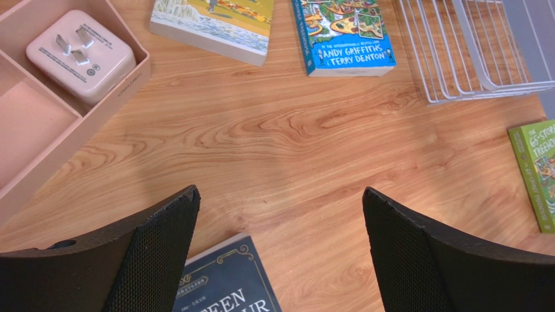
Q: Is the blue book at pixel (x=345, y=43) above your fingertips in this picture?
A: yes
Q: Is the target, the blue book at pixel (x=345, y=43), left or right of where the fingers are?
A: right
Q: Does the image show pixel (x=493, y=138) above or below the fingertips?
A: above
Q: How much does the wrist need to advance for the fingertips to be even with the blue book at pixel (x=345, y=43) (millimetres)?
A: 283mm
